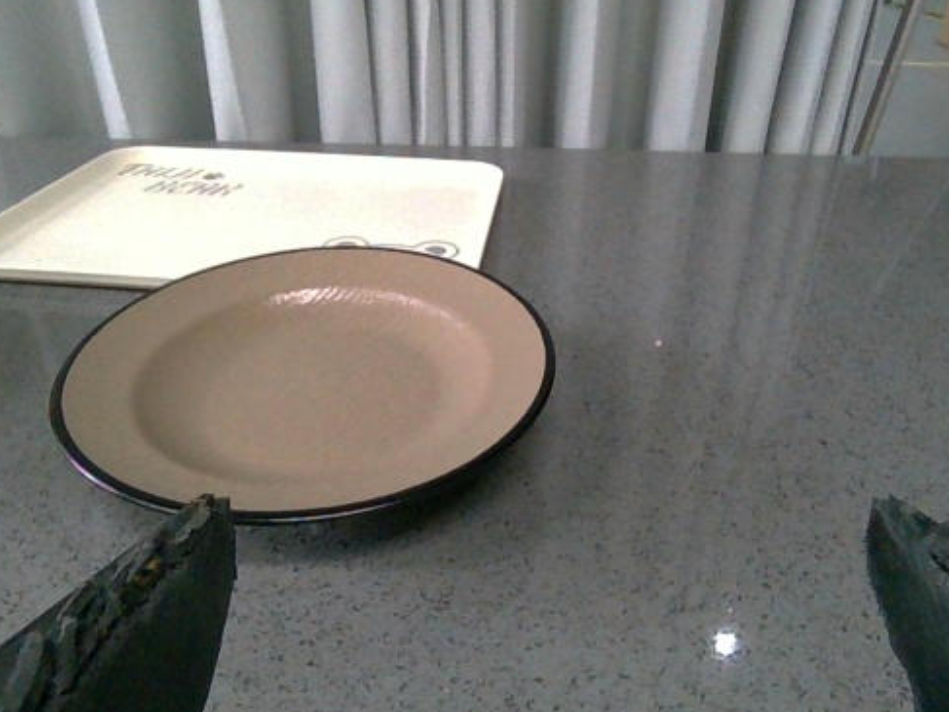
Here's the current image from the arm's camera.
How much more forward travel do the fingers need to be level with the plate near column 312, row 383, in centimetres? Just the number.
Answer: 25.5
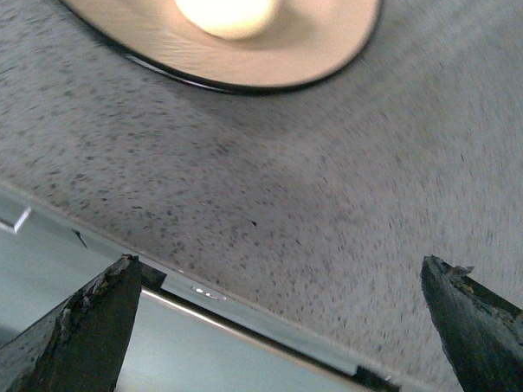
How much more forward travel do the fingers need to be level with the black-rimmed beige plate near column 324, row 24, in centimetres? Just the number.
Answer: 15.7
